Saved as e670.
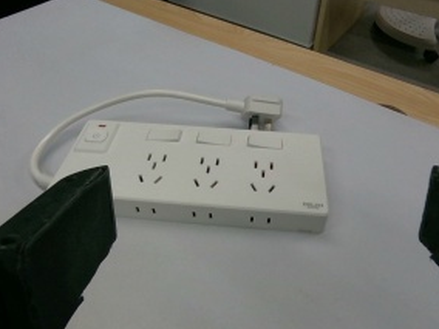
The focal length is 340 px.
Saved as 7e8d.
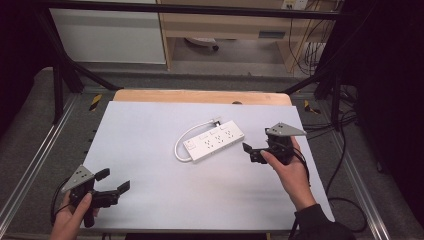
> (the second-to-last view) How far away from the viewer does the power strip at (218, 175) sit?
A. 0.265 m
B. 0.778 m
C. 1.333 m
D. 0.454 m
A.
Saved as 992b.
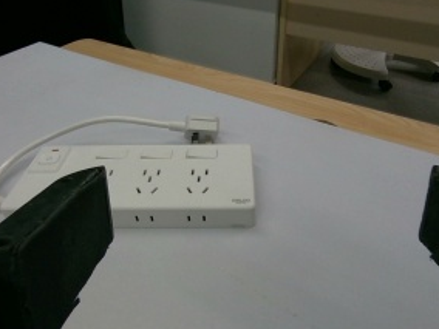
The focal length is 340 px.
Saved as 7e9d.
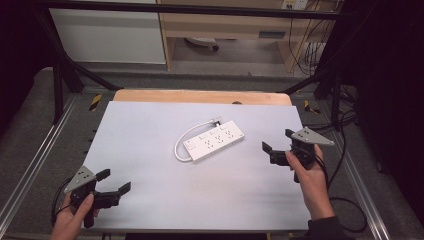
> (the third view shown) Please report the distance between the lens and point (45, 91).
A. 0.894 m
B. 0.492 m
B.
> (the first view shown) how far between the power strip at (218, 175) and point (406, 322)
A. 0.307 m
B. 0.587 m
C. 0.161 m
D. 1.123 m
C.
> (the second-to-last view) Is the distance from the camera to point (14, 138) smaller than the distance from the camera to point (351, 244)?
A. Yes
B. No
B.
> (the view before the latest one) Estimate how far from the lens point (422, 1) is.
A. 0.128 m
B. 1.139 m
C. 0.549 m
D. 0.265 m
B.
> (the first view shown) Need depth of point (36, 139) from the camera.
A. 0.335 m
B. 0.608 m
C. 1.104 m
A.
